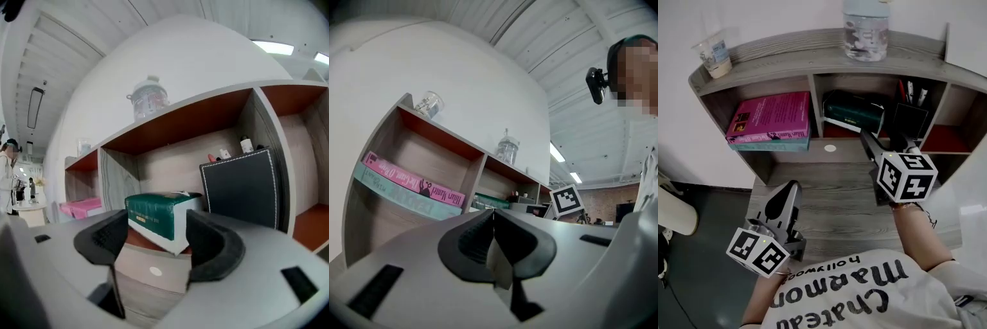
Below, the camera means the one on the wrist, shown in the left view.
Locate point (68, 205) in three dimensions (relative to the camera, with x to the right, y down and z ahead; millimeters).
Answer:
(-277, 123, 193)

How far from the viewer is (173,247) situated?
10.5 cm

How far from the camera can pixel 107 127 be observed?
40.1 cm

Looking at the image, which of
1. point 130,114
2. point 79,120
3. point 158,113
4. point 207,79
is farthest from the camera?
point 79,120

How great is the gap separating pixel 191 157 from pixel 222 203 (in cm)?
15.6

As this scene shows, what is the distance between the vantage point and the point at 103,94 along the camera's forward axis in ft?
1.587

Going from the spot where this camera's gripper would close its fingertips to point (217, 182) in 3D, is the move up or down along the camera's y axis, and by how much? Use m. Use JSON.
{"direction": "up", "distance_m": 0.033}

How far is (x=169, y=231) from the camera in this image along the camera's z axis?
0.111 meters

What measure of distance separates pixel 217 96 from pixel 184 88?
22.1 centimetres

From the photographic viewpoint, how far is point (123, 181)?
0.237 metres

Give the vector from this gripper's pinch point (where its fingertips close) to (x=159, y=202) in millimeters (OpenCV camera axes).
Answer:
(11, 0, 30)

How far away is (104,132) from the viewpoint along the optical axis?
40.6 cm

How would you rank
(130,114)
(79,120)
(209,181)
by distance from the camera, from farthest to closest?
1. (79,120)
2. (130,114)
3. (209,181)

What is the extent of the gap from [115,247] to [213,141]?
26.6 cm

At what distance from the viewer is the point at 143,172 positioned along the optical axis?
11.71 inches

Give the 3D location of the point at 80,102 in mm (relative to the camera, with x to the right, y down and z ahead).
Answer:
(-835, -641, 683)

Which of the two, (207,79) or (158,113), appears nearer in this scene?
(158,113)

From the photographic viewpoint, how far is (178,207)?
0.121 meters

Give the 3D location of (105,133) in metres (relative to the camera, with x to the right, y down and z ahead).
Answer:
(-0.275, -0.149, 0.400)

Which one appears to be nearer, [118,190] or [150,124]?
[150,124]

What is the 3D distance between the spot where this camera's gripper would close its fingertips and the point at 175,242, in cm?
5.7

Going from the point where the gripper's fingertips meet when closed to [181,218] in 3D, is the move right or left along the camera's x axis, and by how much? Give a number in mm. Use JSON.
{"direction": "right", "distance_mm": 41}

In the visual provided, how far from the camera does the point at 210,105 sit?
12.9 cm

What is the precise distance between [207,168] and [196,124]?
0.352ft

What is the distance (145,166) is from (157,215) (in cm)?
18.8

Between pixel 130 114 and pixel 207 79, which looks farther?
pixel 130 114

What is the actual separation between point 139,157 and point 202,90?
0.953ft
